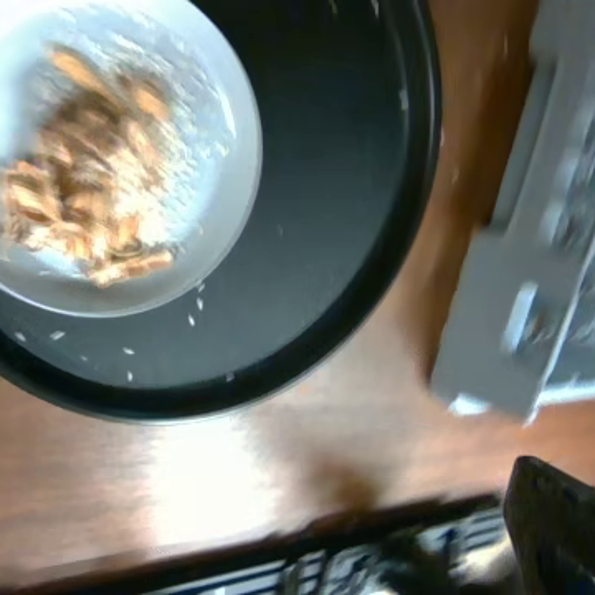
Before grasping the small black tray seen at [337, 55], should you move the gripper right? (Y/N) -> Y
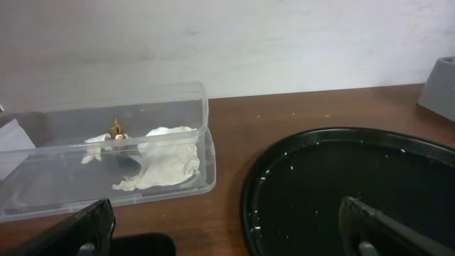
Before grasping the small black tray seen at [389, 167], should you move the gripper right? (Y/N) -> Y
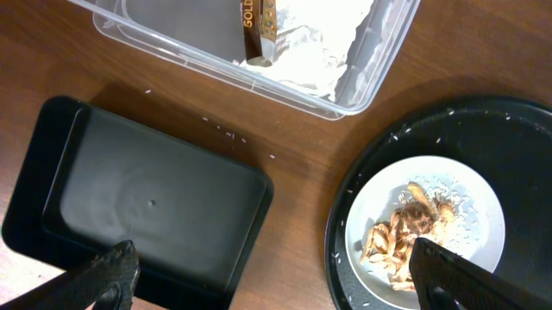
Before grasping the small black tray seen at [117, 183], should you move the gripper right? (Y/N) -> N
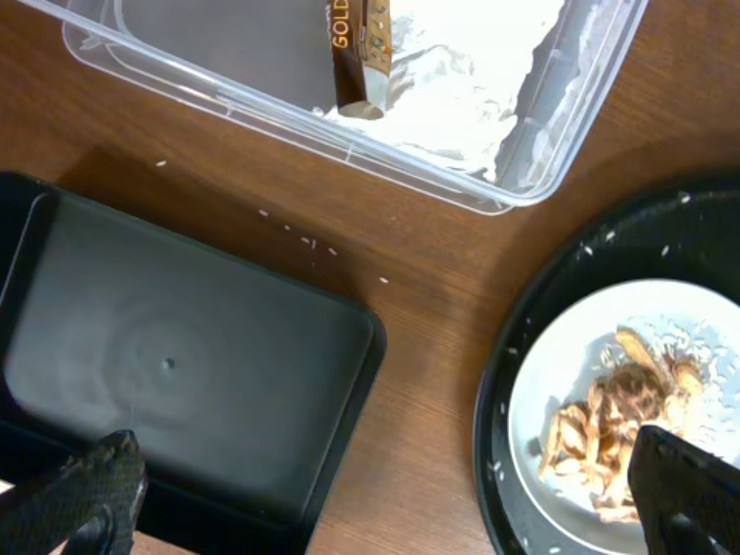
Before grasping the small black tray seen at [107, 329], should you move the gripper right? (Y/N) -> N
